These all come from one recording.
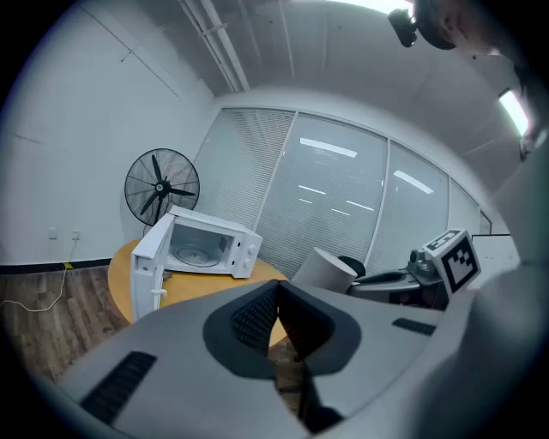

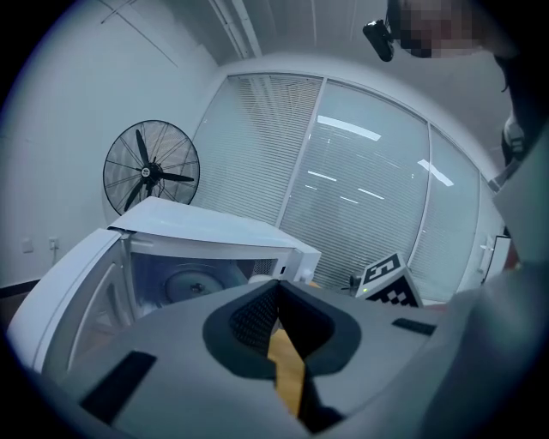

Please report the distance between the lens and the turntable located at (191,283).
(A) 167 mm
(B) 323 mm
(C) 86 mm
(B) 323 mm
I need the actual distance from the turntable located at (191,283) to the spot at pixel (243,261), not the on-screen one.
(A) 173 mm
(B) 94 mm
(A) 173 mm
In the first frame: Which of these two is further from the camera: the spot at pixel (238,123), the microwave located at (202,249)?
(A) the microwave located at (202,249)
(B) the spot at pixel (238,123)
(B) the spot at pixel (238,123)
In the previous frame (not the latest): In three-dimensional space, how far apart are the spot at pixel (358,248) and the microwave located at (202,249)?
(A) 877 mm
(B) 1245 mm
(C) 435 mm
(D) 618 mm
(B) 1245 mm
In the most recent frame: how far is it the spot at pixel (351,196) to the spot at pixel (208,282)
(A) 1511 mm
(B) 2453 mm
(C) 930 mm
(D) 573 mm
(C) 930 mm
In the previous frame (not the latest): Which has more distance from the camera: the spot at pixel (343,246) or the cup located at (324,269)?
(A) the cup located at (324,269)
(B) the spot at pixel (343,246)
(B) the spot at pixel (343,246)
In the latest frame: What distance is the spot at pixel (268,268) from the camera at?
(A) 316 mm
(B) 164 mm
(A) 316 mm
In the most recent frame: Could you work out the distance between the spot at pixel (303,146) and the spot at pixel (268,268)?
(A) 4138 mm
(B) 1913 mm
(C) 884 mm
(C) 884 mm
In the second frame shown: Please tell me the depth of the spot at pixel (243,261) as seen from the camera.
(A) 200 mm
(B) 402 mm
(B) 402 mm
